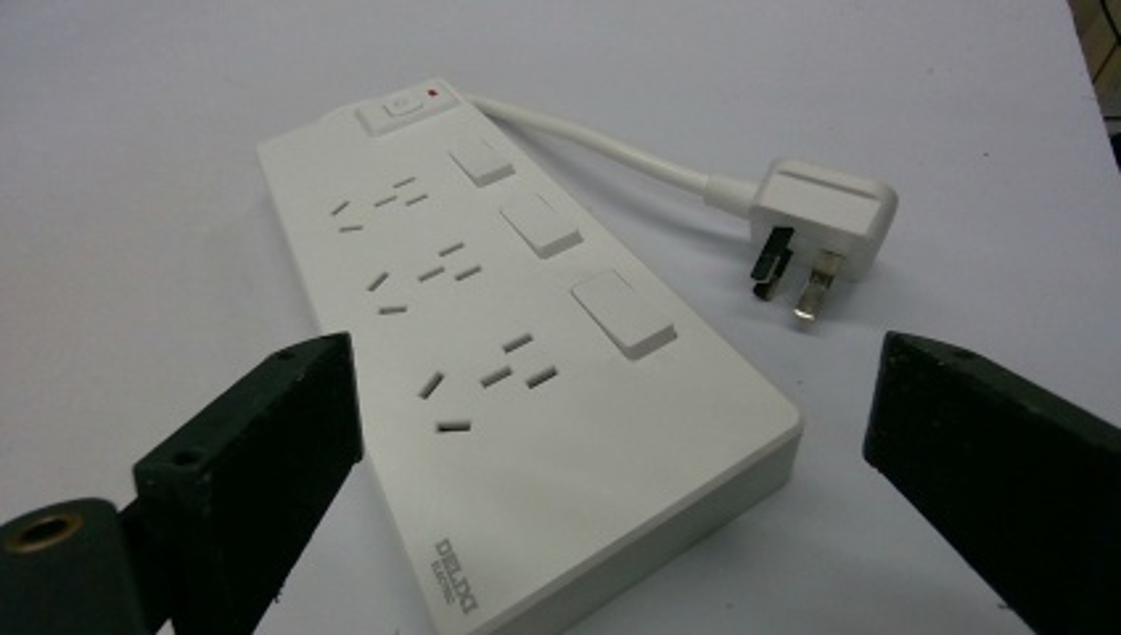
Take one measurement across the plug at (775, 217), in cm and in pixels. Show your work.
True span ≈ 5.2 cm
Edge pixels: (709, 184), (870, 265)
Apparent span = √((870 − 709)² + (265 − 184)²) = 180 px
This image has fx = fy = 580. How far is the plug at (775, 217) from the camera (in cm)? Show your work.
Distance = focal length × true span / apparent span = 580 × 5.2 / 180 = 16.8 cm
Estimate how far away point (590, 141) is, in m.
0.210
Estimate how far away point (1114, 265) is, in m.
0.167
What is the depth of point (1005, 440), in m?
0.071
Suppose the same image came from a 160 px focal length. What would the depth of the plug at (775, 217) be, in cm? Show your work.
Distance = focal length × true span / apparent span = 160 × 5.2 / 180 = 4.6 cm
